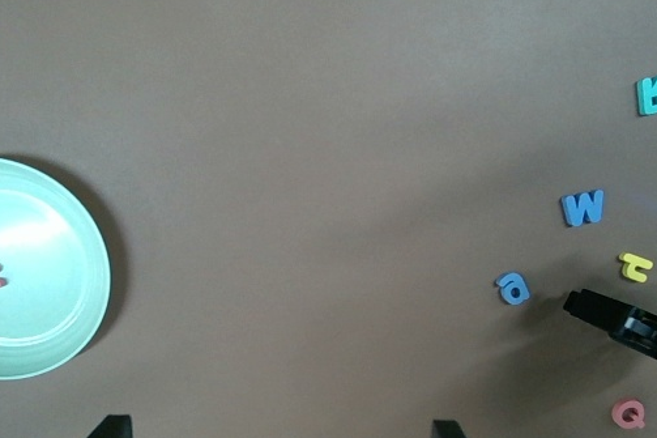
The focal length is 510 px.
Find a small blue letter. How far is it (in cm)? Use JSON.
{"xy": [655, 100], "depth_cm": 48.3}
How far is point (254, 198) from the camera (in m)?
0.471
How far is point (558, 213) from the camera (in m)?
0.499
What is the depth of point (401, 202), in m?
0.483
